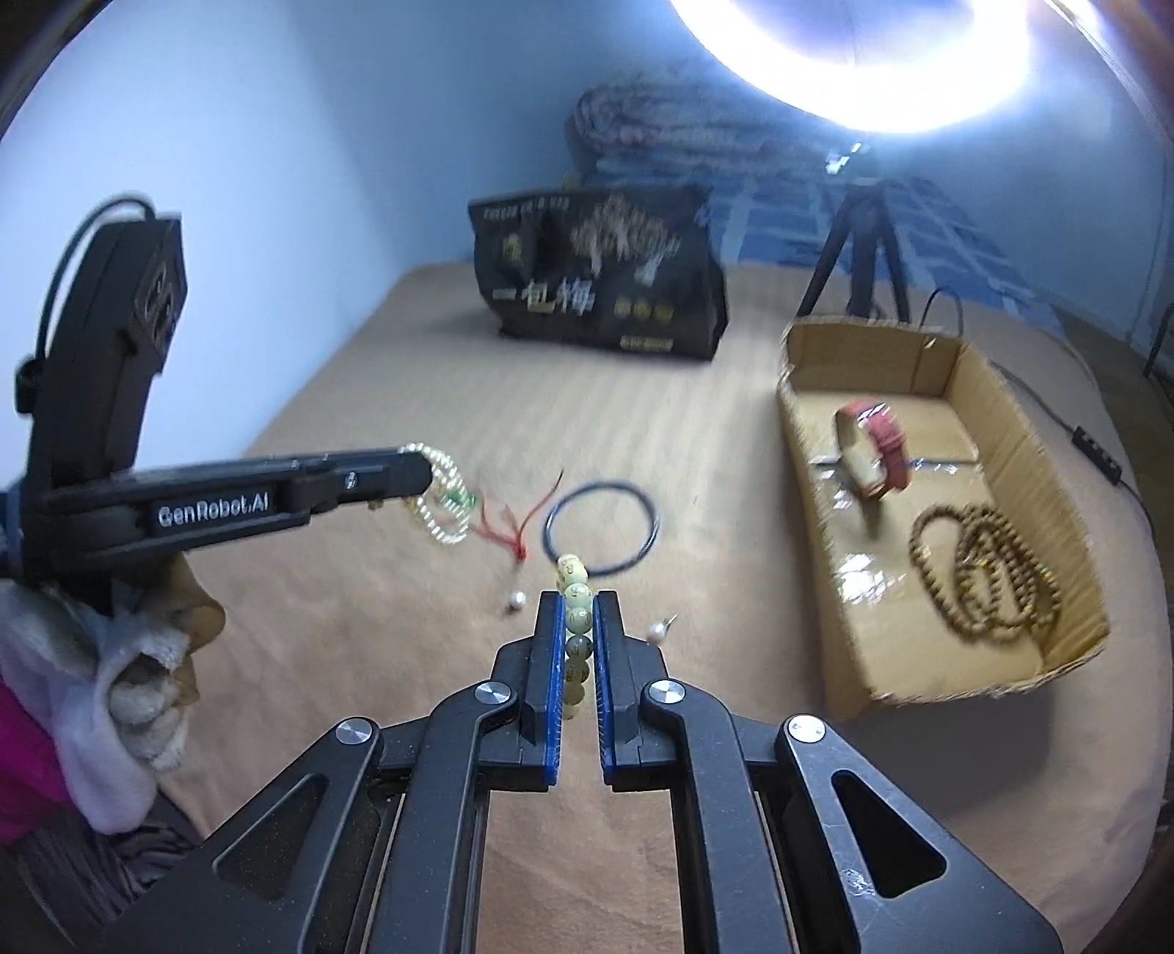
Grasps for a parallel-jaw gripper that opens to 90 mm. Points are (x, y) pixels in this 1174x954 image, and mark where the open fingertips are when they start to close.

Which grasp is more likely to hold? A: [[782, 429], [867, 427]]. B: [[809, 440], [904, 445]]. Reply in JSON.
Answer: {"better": "B", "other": "blocked"}

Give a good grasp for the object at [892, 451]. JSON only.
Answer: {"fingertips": [[818, 454], [921, 467]]}

